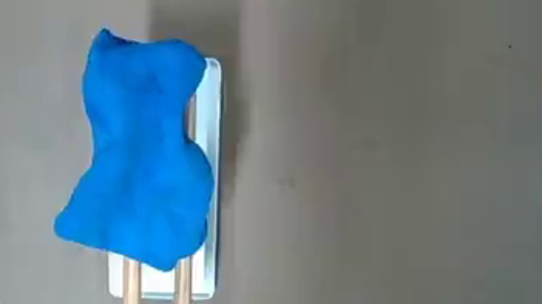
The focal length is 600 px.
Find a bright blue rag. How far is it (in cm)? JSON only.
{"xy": [141, 199], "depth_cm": 42.2}
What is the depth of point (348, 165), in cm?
58.9
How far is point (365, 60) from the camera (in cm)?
58.1
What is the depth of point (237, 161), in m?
0.589
